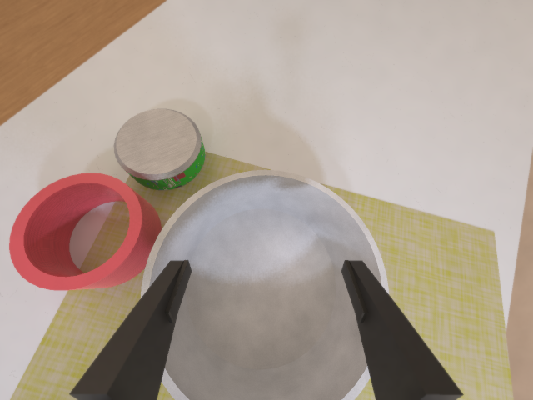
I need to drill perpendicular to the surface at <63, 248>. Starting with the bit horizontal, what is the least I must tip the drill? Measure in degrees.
approximately 0 deg
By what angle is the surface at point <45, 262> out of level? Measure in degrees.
approximately 90 deg
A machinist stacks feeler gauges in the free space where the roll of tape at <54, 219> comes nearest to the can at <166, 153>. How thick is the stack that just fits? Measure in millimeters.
approximately 12 millimetres
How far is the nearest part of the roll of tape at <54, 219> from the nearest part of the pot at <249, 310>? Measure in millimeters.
approximately 25 millimetres
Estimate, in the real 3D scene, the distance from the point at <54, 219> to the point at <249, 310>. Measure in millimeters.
approximately 192 millimetres
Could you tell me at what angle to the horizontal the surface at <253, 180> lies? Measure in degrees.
approximately 88 deg
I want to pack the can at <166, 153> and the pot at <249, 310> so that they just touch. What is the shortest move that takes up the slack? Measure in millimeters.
approximately 47 millimetres
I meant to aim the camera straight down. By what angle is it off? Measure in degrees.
approximately 20 deg
